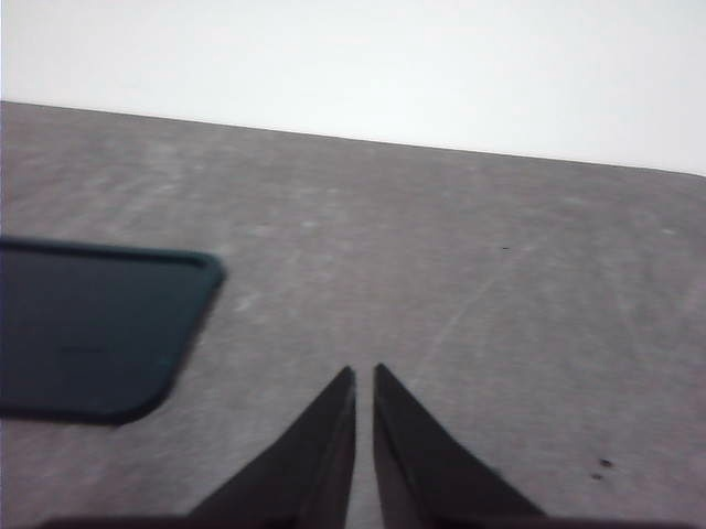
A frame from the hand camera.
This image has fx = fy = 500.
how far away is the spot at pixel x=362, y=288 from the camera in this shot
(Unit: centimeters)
About 38.5 centimeters from the camera.
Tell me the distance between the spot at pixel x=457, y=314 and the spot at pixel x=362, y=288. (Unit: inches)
I get 2.9 inches.
